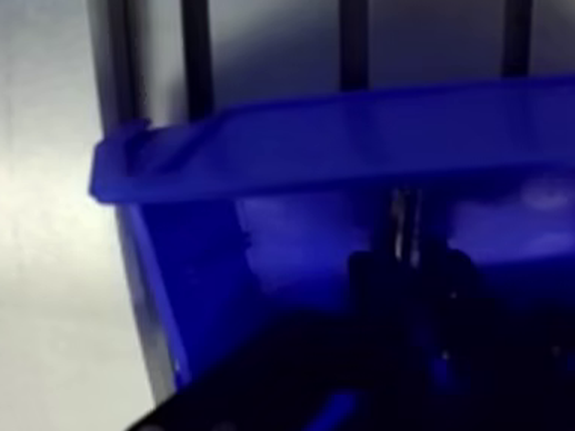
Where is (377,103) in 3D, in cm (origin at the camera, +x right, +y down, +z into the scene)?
(2.5, -3.1, 15.8)

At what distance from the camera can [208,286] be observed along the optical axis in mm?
191

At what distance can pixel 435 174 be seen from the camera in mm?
106

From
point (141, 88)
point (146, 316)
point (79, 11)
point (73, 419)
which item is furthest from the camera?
point (73, 419)

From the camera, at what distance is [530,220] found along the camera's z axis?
18.1 cm

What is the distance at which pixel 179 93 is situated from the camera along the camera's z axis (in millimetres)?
187

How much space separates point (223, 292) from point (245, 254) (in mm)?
16

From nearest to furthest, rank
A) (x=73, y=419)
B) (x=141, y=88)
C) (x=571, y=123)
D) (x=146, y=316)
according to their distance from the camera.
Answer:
(x=571, y=123)
(x=141, y=88)
(x=146, y=316)
(x=73, y=419)

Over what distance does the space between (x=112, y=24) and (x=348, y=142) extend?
9.7 centimetres

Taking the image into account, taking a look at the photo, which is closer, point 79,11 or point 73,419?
point 79,11

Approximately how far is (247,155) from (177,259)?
60mm

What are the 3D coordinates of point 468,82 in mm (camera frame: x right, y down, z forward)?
(54, -40, 165)

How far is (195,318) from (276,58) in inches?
3.44

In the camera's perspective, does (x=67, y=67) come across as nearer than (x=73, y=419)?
Yes

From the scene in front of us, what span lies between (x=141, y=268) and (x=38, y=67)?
82mm

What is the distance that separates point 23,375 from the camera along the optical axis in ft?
0.805

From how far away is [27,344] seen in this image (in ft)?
0.773

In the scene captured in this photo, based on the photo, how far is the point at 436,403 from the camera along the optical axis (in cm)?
9.6

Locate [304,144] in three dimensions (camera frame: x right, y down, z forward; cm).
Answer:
(0.4, -1.6, 13.4)

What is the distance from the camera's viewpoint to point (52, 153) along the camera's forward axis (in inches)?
7.55

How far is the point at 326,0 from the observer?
166 millimetres

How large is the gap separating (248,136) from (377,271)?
0.050 metres

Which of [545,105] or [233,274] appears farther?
[233,274]
